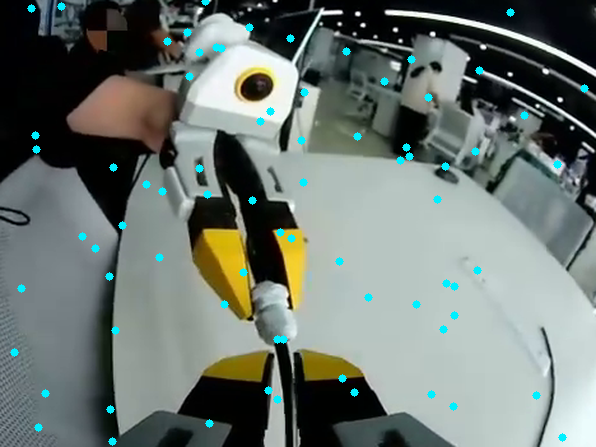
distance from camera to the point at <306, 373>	8.7 centimeters
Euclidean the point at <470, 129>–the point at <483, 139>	61.8 centimeters
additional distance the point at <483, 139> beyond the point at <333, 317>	229.9 centimeters
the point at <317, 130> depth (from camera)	344.8 centimeters
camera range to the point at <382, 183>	66.5 centimeters
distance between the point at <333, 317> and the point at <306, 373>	23.8 centimeters
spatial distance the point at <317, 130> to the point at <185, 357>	351.9 centimeters
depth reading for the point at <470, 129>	224.1 centimeters
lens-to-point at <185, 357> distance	22.9 centimeters
